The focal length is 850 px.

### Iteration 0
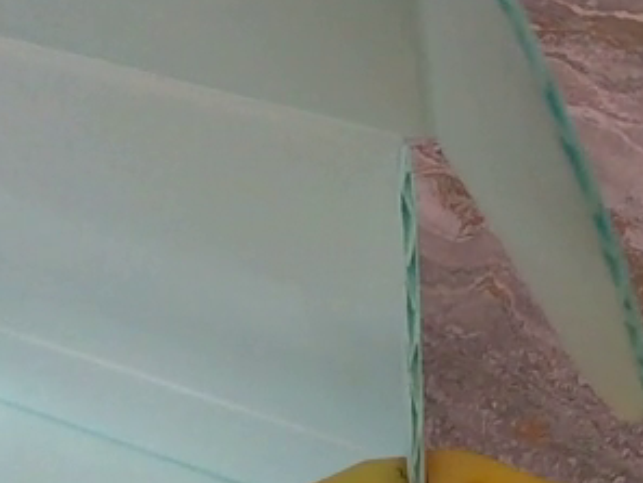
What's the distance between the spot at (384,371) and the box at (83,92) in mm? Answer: 62 mm.
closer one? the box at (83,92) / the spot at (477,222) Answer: The box at (83,92).

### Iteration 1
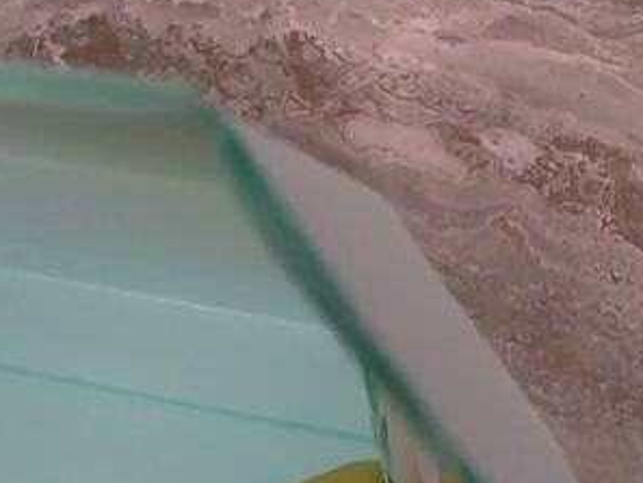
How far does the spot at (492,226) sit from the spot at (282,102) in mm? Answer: 74 mm.
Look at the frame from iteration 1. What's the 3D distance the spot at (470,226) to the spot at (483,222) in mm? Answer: 4 mm.
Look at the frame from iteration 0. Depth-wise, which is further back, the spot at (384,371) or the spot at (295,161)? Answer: The spot at (384,371).

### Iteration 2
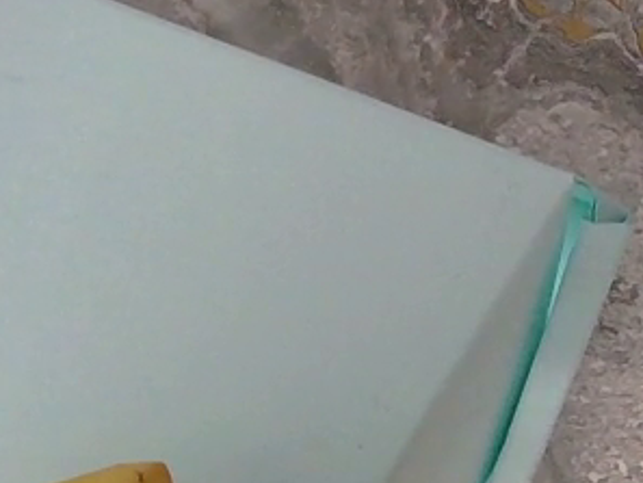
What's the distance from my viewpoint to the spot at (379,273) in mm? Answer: 122 mm.
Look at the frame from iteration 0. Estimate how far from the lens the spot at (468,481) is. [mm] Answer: 84 mm.

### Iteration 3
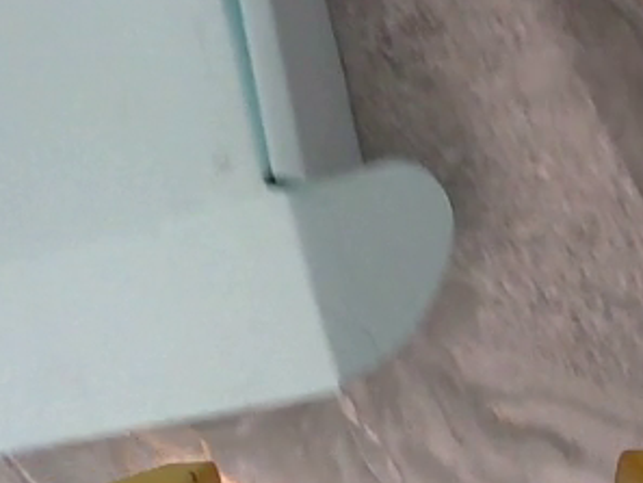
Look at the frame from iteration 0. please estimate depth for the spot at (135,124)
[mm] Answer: 105 mm.
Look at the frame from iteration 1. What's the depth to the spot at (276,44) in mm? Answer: 267 mm.
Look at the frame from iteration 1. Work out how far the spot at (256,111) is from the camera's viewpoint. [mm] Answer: 253 mm.
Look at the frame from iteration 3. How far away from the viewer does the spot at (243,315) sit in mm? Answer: 162 mm.
